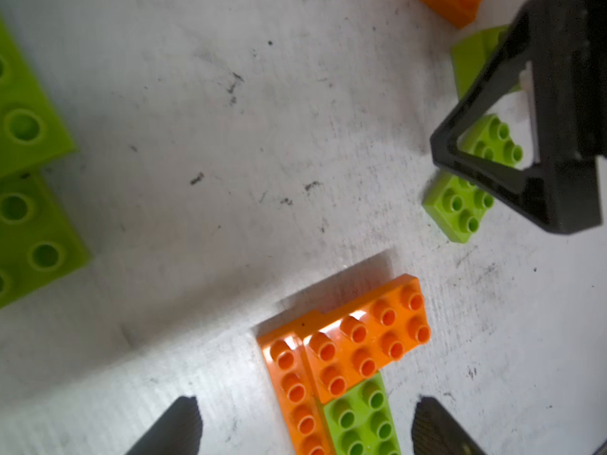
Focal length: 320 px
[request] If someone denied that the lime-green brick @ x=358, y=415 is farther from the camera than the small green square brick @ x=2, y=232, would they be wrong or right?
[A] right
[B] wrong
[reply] B
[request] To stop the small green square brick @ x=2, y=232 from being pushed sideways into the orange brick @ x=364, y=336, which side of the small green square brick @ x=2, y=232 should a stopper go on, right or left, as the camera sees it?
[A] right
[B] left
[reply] A
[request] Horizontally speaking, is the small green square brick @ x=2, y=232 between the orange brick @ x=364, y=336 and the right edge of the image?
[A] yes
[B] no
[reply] B
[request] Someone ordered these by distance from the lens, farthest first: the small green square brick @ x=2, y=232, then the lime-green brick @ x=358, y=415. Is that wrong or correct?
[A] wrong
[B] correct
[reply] A
